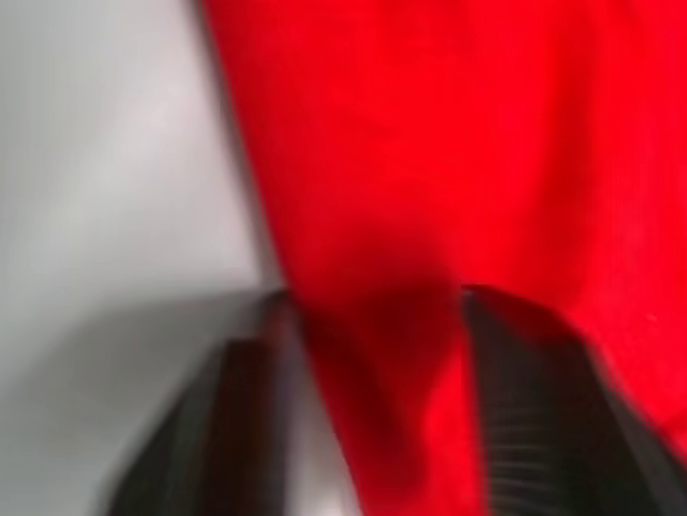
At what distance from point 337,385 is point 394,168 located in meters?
0.03

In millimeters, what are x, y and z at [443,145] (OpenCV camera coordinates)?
(13, -15, 99)

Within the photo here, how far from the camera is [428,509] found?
0.10m

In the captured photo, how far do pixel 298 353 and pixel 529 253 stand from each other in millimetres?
39

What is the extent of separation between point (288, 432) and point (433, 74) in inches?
2.00

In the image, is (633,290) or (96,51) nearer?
(96,51)

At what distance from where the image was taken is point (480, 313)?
0.09 meters

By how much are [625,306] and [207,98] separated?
72 millimetres

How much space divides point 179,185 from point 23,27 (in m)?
0.03

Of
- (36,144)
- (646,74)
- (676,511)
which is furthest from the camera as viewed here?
(646,74)

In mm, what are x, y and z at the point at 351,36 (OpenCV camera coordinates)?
(1, -28, 92)

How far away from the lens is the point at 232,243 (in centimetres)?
9.7

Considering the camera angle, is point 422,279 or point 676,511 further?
point 422,279

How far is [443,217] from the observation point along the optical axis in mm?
100

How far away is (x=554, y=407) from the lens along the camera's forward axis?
7.1cm

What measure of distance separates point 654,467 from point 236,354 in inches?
1.63

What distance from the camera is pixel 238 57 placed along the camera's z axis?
8.9 centimetres

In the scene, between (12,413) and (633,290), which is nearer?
(12,413)

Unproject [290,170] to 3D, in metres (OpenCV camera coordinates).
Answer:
(-0.007, -0.011, 0.091)

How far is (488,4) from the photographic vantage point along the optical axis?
0.330 feet

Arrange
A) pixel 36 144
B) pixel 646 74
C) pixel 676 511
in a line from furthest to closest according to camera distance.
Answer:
pixel 646 74
pixel 36 144
pixel 676 511

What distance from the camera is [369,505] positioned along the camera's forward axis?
3.98 inches

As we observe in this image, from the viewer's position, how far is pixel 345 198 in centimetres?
9.4
